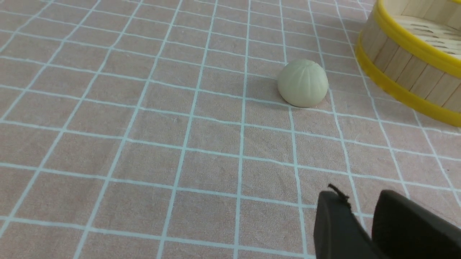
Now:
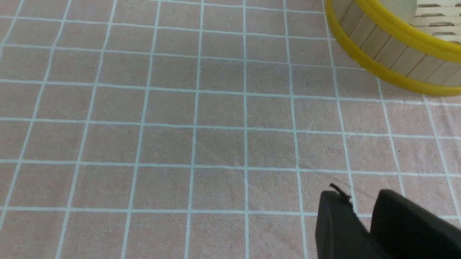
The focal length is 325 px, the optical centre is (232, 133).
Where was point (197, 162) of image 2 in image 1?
[246, 153]
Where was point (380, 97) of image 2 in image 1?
[419, 124]
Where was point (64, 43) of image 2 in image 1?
[121, 47]
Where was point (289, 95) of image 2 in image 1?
[332, 112]
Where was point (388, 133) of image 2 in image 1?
[433, 154]
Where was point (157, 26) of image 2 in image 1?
[207, 48]
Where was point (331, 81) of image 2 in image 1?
[370, 107]
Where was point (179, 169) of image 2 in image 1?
[227, 157]
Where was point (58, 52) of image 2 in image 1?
[115, 52]
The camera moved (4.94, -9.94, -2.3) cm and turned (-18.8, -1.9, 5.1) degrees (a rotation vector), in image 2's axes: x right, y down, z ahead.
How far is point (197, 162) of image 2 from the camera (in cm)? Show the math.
Same point in image 1: (246, 153)
Lens distortion: small
Corrected for the turn = (246, 153) rotated by (18.8, 1.9, -5.1) degrees = (254, 42)
Parallax in y = 42 - 162 = -120 px
Pixels from centre = 42 - 133 = -91 px
Depth = (focal length × move down - pixels from centre × move ahead) / parallax = (325 × (-9.94) - (-91) × (-2.3)) / (-120) = (-3230.5 - 209.3) / (-120) = -3439.8 / (-120) = 28.7 cm
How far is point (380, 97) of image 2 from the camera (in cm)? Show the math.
Same point in image 1: (419, 124)
Lens distortion: small
Corrected for the turn = (419, 124) rotated by (18.8, 1.9, -5.1) degrees = (442, -9)
Parallax in y = -9 - 97 = -106 px
Pixels from centre = -9 - 133 = -142 px
Depth = (focal length × move down - pixels from centre × move ahead) / parallax = (325 × (-9.94) - (-142) × (-2.3)) / (-106) = (-3230.5 - 326.6) / (-106) = -3557.1 / (-106) = 33.6 cm
